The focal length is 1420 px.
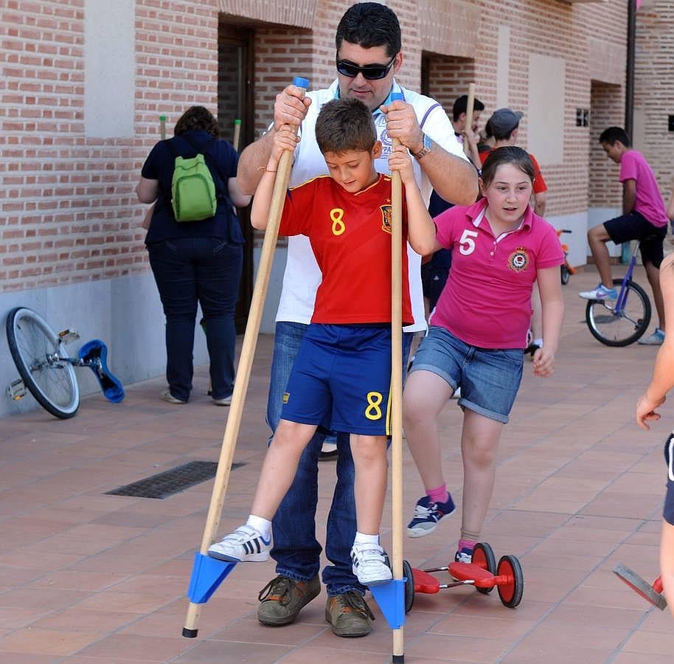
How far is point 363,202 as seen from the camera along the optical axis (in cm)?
461

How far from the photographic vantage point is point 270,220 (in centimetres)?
440

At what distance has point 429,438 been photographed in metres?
5.23

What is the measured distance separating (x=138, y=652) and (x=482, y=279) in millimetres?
1908

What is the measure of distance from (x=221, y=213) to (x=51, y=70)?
146 cm

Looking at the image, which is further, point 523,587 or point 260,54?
point 260,54

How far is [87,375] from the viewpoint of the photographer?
32.2 feet

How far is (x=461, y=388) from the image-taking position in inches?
211

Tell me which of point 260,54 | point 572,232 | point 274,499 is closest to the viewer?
point 274,499

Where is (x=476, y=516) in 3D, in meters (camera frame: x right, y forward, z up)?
(0.53, 5.41, -0.70)

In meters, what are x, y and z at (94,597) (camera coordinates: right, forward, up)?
(-0.89, 5.22, -0.97)

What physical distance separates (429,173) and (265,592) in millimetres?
1558

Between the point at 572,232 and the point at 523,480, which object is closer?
the point at 523,480

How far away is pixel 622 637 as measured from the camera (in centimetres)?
486

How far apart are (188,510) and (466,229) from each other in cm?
206

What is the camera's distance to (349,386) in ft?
15.0

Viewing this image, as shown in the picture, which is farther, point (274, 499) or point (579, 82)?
point (579, 82)

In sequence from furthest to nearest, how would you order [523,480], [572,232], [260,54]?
[572,232]
[260,54]
[523,480]

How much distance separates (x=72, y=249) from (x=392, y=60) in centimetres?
550

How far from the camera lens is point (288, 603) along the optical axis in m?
4.88

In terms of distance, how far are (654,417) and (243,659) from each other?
1.53 meters

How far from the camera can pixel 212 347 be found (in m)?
9.45

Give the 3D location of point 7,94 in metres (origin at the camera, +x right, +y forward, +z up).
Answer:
(-2.07, 8.88, 1.48)
